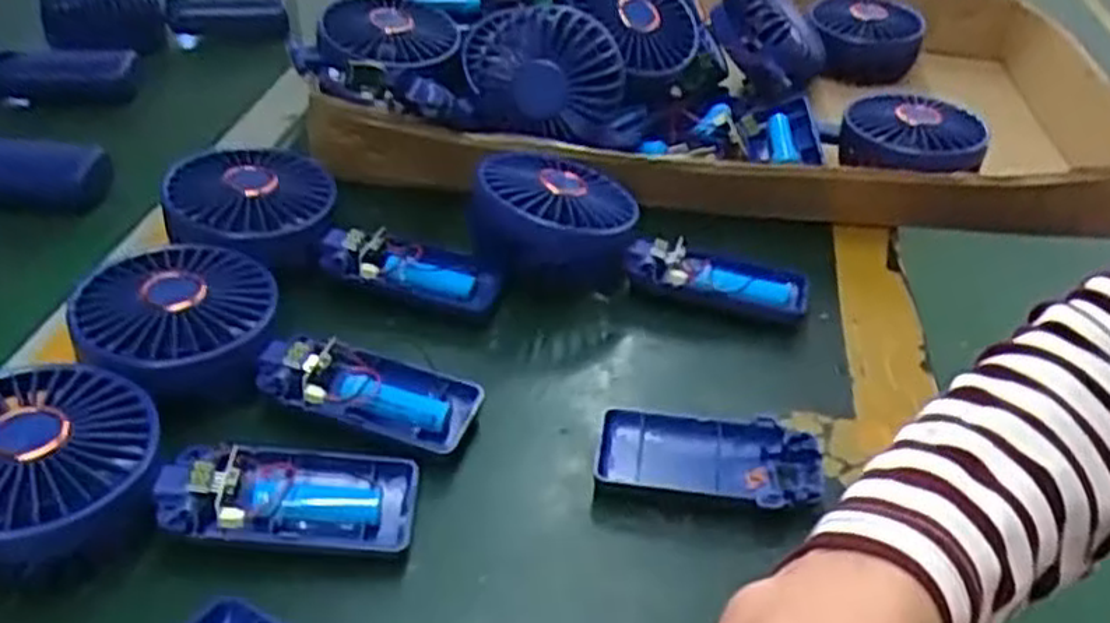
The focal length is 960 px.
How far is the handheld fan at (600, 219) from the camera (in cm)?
51.4
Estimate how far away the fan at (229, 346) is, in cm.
43.0
